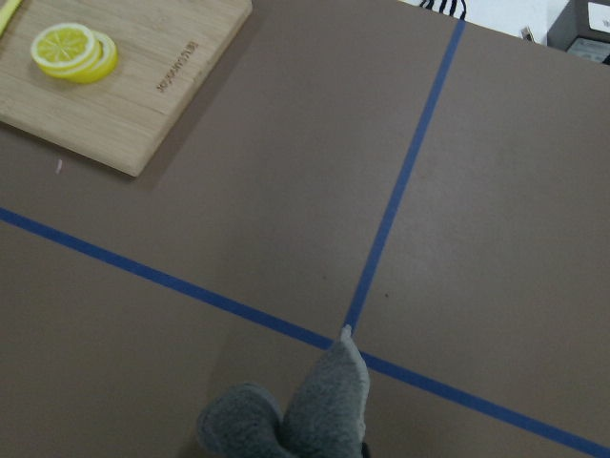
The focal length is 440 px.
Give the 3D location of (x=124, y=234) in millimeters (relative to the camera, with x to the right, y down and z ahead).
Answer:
(-158, 6, 382)

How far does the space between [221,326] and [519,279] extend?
0.848 ft

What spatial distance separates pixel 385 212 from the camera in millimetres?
402

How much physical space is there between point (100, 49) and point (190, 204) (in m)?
0.181

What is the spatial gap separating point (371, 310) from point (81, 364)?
232 mm

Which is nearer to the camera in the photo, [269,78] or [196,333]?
[196,333]

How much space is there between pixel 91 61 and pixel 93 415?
31.2cm

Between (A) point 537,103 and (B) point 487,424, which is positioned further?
(A) point 537,103

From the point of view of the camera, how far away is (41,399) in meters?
0.329

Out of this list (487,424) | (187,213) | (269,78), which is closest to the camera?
(487,424)

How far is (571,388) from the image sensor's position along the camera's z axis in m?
0.350

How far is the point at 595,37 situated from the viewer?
1.827 ft

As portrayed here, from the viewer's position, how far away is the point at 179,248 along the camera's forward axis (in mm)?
379

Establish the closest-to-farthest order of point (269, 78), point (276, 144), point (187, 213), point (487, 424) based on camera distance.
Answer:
1. point (487, 424)
2. point (187, 213)
3. point (276, 144)
4. point (269, 78)

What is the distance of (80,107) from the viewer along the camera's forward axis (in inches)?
16.29

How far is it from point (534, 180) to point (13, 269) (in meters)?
0.472

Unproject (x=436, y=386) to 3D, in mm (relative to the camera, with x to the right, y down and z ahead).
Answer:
(102, 125, 346)

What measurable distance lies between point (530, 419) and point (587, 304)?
11.3cm

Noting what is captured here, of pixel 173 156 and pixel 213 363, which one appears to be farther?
pixel 173 156

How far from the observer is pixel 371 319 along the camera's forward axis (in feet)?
1.195

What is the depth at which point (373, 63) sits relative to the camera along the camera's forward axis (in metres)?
0.470

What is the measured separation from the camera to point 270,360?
1.140ft

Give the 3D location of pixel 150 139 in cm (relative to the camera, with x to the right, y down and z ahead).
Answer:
(-14.3, -8.0, 40.4)
